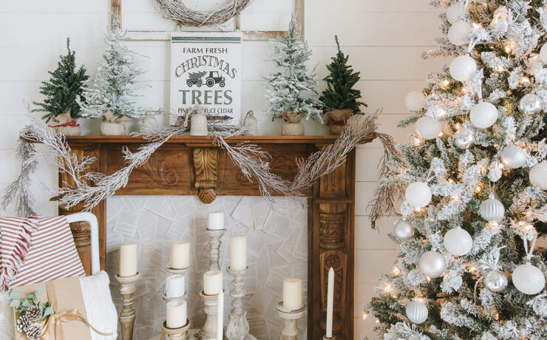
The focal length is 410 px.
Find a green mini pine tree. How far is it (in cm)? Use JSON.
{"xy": [63, 88], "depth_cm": 149.4}
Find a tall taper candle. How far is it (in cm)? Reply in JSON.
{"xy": [330, 304], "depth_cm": 133.0}
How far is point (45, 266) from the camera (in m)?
1.344
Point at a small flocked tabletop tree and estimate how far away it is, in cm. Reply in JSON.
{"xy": [293, 82], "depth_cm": 148.0}
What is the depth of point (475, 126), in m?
1.096
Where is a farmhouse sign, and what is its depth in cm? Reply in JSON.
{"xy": [206, 72], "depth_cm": 160.7}
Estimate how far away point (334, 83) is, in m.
1.485
